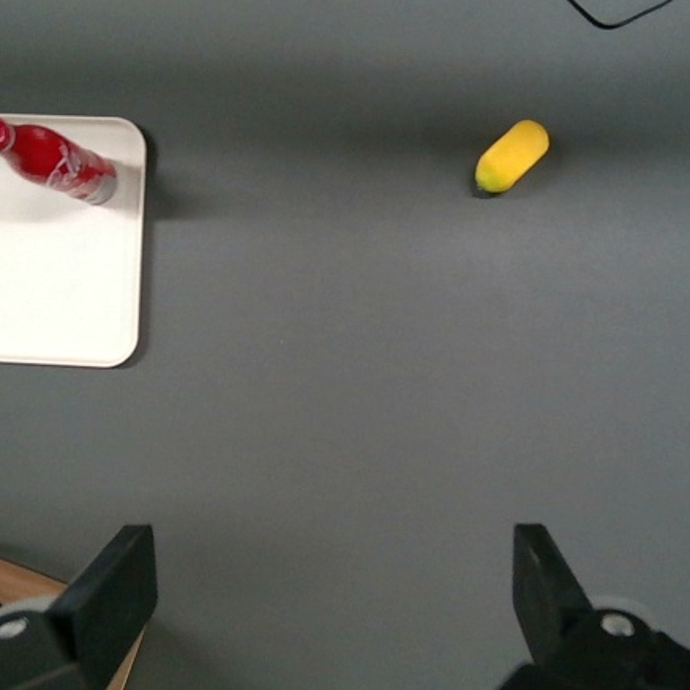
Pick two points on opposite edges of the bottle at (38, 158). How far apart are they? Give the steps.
True span ~ 4.8 cm
Opposite edges: (28, 179), (52, 131)
Span in pixels = sqrt((52 - 28)**2 + (179 - 131)**2) = 54 px
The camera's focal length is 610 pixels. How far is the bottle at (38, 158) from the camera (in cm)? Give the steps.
Depth = focal length * true span / span in pixels = 610 * 4.8 / 54 = 54.2 cm
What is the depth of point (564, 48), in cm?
64.2
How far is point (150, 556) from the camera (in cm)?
13.7
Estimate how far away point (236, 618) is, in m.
0.658
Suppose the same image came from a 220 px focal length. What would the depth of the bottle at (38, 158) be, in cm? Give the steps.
Depth = focal length * true span / span in pixels = 220 * 4.8 / 54 = 19.6 cm
